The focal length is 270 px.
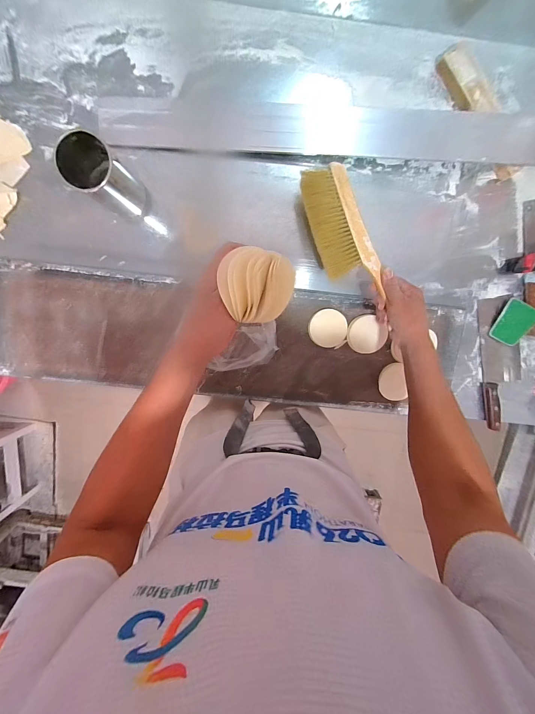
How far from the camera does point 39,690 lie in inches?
6.07

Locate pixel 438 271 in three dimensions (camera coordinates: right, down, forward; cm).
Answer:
(39.8, -19.8, 63.4)

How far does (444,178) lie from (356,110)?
9.56 inches

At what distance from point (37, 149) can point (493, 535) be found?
1.021 metres

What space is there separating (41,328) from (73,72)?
0.546 meters

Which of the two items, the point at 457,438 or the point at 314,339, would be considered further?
the point at 314,339

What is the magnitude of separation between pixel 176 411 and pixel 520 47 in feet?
3.154

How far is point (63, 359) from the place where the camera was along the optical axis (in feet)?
2.106

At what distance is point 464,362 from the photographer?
0.683 m

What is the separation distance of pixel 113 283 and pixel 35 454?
4.980 feet

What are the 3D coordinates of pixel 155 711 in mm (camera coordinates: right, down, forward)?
(-60, 188, 145)

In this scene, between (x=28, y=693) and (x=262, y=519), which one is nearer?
(x=28, y=693)

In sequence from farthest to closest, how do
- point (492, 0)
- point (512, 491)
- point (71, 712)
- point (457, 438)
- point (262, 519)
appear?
1. point (512, 491)
2. point (492, 0)
3. point (457, 438)
4. point (262, 519)
5. point (71, 712)

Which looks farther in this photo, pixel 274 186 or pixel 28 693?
pixel 274 186

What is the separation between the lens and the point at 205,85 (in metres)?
0.574

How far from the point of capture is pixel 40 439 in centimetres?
153.8

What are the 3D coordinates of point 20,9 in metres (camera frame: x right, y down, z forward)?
(-0.502, -0.706, 0.553)

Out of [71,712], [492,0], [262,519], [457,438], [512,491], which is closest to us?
[71,712]

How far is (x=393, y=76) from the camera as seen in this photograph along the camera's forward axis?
56.8cm

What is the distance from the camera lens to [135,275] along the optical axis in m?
0.615

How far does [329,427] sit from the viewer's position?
64.8 centimetres

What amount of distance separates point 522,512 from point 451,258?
6.973 ft

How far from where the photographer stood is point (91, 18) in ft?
1.826
